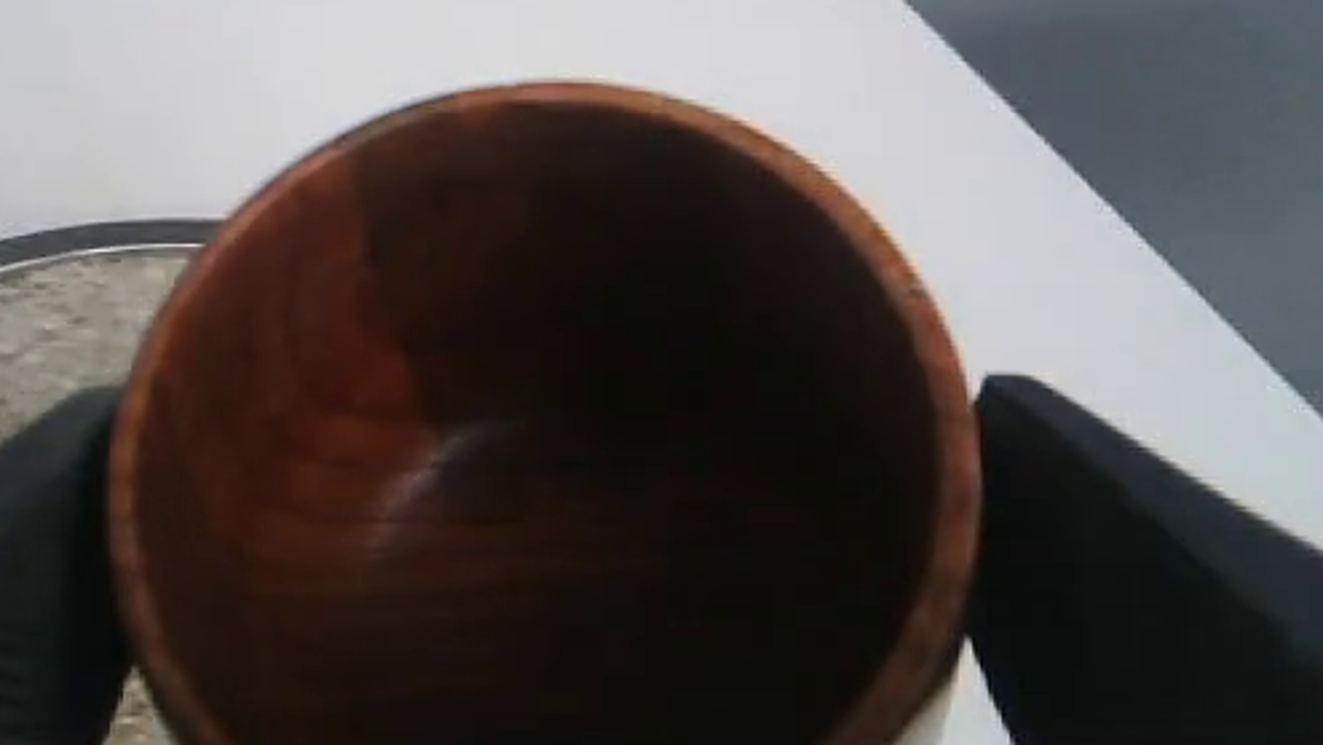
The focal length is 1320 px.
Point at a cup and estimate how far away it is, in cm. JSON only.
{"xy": [547, 448], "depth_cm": 15.4}
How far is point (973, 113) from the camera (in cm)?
41.5
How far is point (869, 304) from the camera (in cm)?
11.1
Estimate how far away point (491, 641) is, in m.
0.139
